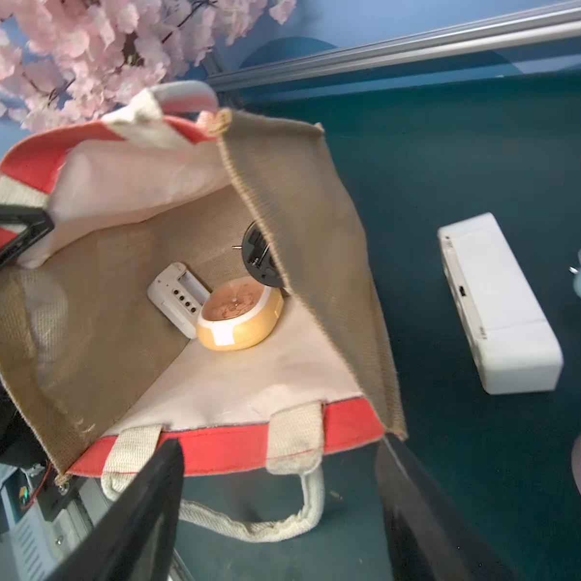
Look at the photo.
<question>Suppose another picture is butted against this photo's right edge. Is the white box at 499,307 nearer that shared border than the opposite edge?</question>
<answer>yes</answer>
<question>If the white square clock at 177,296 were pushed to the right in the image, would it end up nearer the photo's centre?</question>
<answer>yes</answer>
